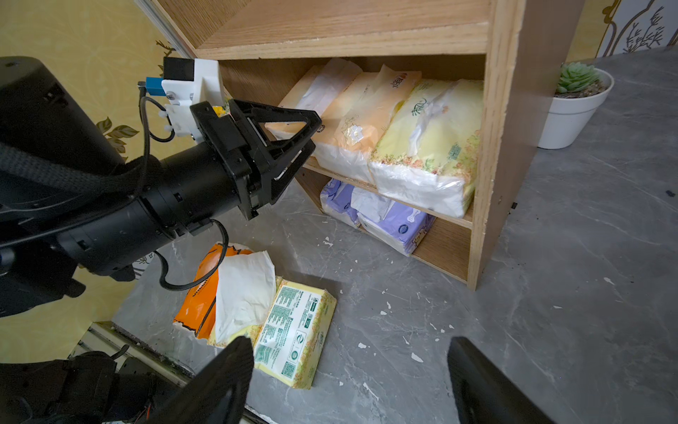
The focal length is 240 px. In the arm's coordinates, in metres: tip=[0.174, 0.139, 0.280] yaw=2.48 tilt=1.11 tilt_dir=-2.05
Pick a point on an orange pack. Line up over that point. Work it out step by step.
Orange pack: at (196, 315)
Spot straight below the gripper: (421, 380)
Gap right in the image ~ -0.339 m
Gap up in the image ~ 0.082 m
Image right, in the arm's axes = (cos(yaw), sin(yaw)) = (cos(2.48), sin(2.48)) = (-0.789, 0.614)
Image up, in the arm's axes = (-sin(yaw), cos(yaw)) = (-0.614, -0.789)
Move = gap right * image right + gap up * image up = -0.339 * (-0.789, 0.614) + 0.082 * (-0.614, -0.789) = (0.217, -0.273) m
Target = tip + move = (0.174, 0.139) + (0.217, -0.273) = (0.391, -0.134) m
Length of the move = sqrt(0.217**2 + (-0.273)**2) = 0.349 m
Lined up before the move (within 0.02 m)? 0.349 >= 0.02, so no
